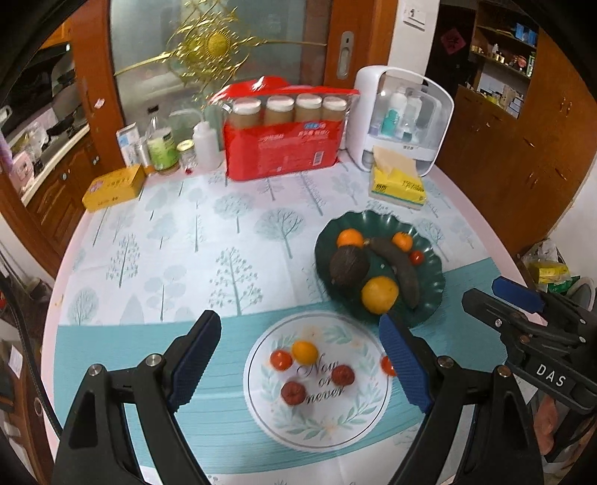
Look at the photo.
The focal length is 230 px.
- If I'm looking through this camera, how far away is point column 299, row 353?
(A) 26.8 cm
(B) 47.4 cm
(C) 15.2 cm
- A
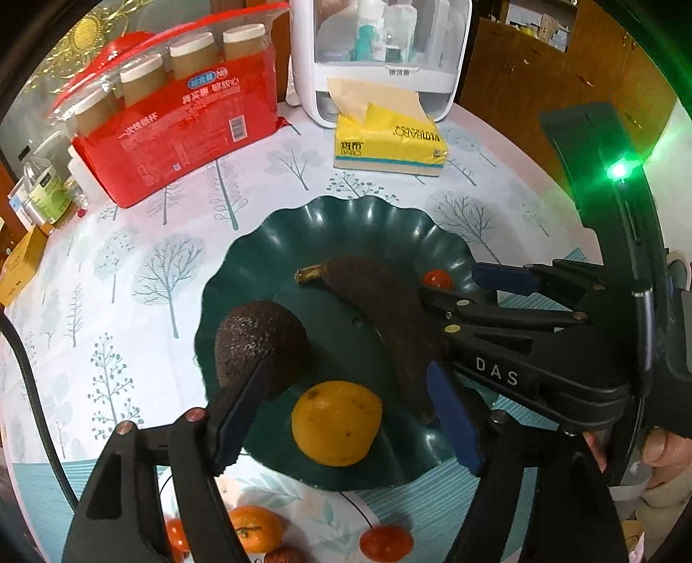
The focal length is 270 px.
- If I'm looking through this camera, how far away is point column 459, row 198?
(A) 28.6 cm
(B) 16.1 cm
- A
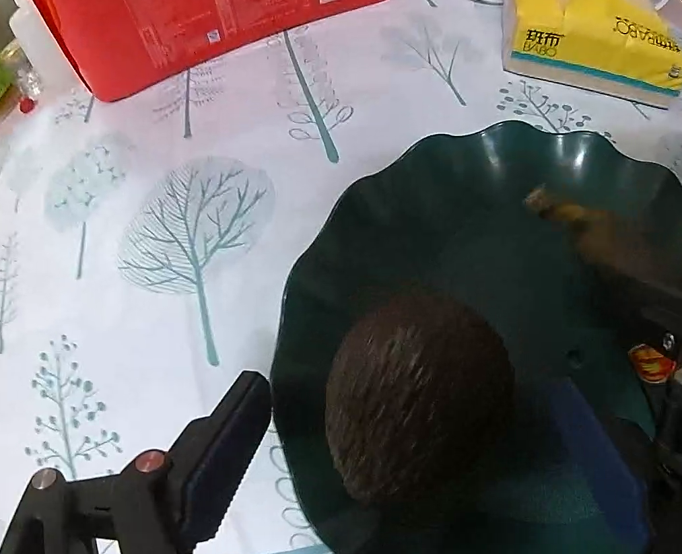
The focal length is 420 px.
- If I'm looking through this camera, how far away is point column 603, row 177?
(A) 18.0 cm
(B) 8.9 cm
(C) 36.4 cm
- A
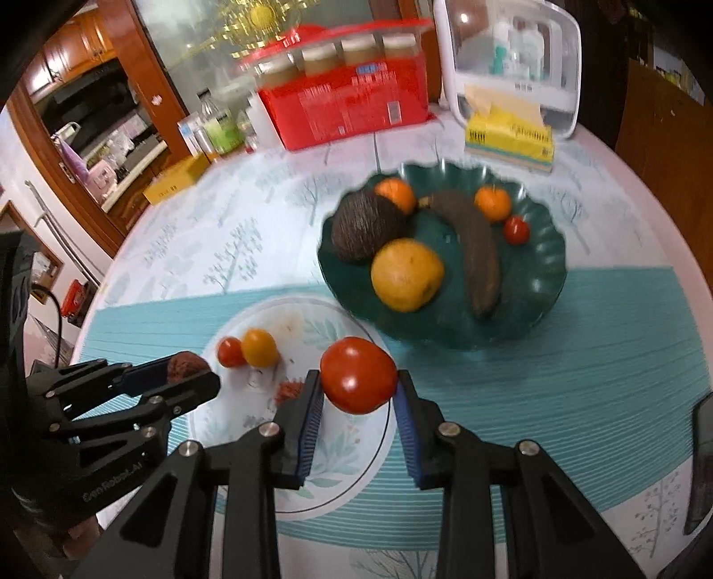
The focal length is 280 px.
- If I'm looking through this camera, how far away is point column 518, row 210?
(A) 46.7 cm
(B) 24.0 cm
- B
